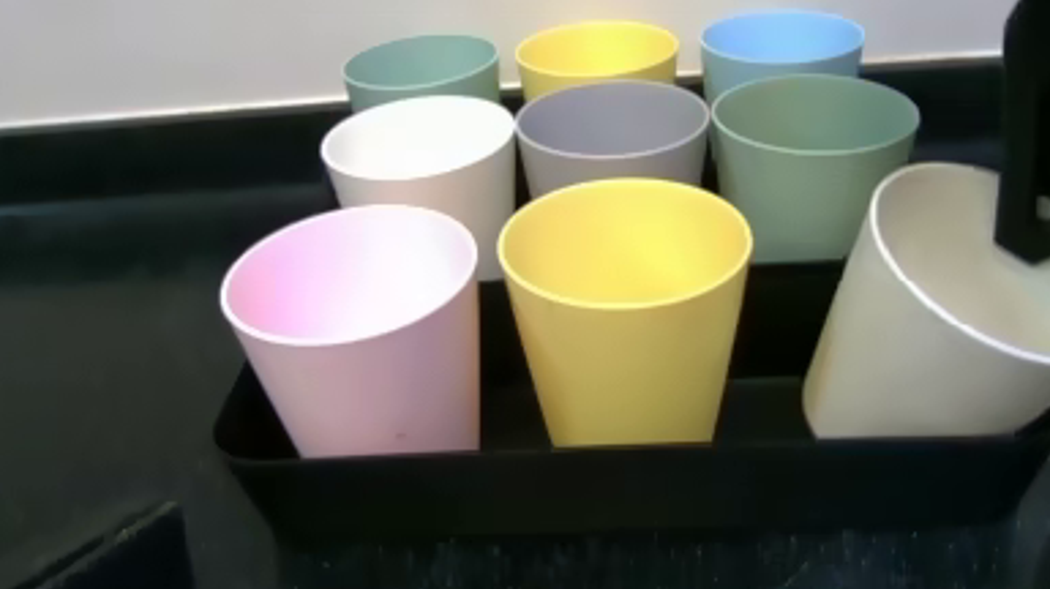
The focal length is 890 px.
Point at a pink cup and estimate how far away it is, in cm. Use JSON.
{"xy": [347, 295], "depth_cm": 28.5}
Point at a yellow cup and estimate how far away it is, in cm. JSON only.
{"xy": [625, 249], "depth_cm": 29.7}
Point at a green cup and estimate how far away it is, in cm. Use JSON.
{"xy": [814, 129], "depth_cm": 35.7}
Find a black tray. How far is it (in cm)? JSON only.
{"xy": [773, 481], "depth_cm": 26.2}
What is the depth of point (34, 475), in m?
0.328
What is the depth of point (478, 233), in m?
0.342
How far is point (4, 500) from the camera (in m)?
0.319
